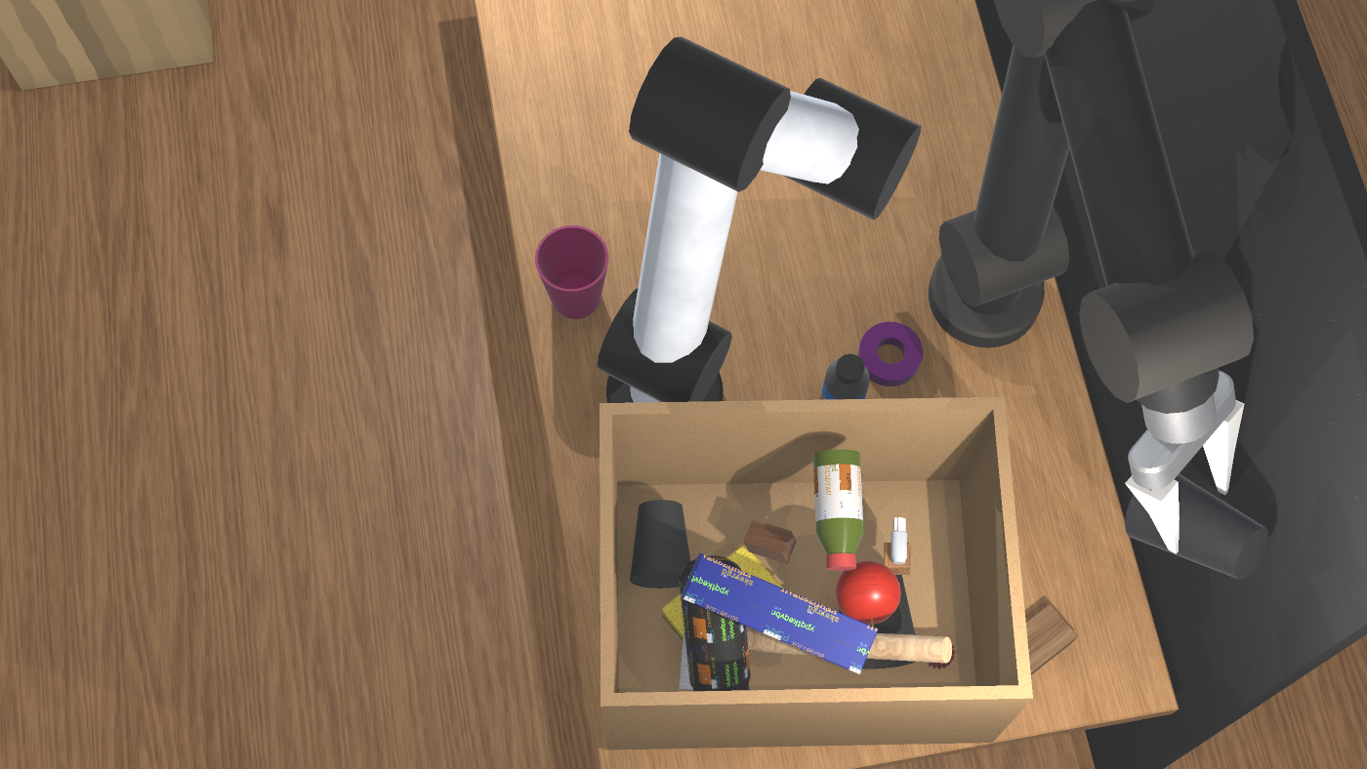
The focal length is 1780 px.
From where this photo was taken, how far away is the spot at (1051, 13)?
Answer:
That's 1.5 m.
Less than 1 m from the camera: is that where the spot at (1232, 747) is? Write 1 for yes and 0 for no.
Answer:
0
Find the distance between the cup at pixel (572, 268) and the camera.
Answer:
Depth: 2.0 m.
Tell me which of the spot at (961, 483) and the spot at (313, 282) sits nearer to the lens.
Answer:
The spot at (961, 483) is closer to the camera.
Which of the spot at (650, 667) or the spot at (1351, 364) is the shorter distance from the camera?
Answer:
The spot at (1351, 364) is closer to the camera.
